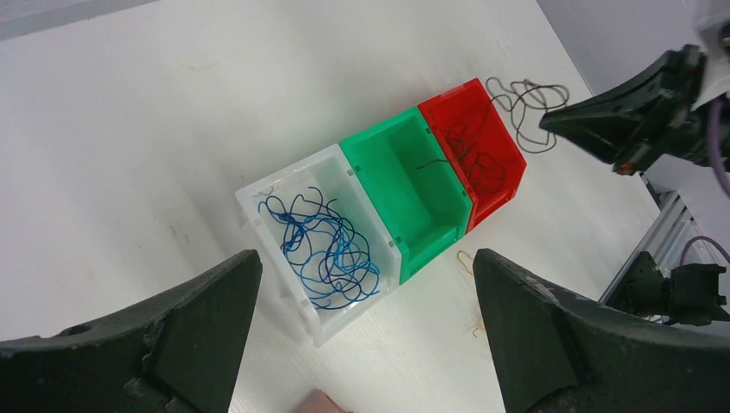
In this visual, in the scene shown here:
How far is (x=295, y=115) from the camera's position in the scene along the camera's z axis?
47.3 centimetres

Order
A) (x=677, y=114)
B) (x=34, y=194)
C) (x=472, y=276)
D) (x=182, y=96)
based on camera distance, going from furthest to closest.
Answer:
(x=472, y=276), (x=182, y=96), (x=34, y=194), (x=677, y=114)

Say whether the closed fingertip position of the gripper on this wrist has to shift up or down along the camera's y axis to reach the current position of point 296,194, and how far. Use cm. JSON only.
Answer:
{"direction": "up", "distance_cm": 3.5}

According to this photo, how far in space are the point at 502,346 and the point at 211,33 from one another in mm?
479

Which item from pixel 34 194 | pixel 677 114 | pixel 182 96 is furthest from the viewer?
pixel 182 96

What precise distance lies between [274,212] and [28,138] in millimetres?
239

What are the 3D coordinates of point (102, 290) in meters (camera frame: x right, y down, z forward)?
(-0.257, 0.079, 0.353)

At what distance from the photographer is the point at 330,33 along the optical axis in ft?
1.702

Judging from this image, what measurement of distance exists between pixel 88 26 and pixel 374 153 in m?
0.347

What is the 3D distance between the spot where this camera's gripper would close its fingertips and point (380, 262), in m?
0.284

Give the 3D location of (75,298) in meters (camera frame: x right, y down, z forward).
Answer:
(-0.275, 0.085, 0.343)

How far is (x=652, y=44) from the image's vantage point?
702 millimetres

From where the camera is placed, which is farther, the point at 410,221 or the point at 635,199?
the point at 635,199

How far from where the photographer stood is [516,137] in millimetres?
633

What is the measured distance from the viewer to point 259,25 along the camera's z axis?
18.77 inches

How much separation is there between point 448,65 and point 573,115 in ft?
0.933

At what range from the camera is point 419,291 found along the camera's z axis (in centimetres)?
49.6

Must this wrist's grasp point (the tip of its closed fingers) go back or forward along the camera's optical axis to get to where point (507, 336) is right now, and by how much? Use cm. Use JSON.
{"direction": "back", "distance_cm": 3.7}

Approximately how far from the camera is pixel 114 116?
38.7cm

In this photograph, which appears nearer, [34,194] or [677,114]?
[677,114]

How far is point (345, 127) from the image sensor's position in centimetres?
49.9

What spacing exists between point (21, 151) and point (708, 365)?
485mm

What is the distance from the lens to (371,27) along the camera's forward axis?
21.71 inches

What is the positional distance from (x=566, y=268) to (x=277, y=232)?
48.2cm

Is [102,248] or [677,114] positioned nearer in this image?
[677,114]

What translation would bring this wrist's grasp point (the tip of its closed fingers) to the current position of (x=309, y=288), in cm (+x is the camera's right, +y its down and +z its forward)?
(-6.8, 7.3, 27.2)

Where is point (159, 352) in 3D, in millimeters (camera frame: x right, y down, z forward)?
(-44, 30, 77)
